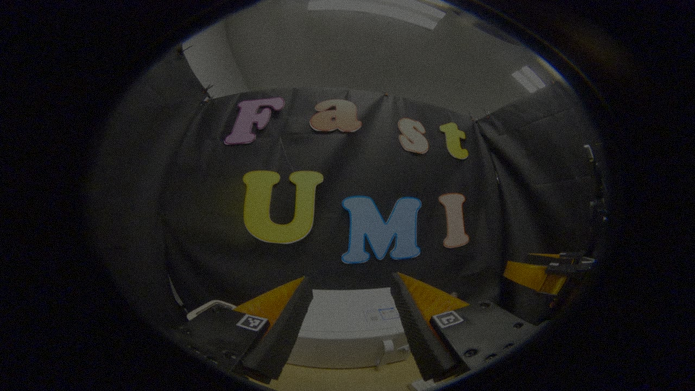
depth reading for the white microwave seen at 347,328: 31 centimeters
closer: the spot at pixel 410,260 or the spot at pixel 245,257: the spot at pixel 245,257
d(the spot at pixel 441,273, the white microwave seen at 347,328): 61 centimeters
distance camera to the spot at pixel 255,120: 73 centimeters
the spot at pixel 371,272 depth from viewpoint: 67 centimeters
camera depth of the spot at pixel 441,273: 70 centimeters
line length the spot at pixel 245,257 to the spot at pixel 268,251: 11 centimeters
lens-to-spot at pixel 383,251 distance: 69 centimeters
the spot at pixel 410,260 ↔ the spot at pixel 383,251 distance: 15 centimeters
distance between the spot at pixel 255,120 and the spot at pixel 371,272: 101 centimeters
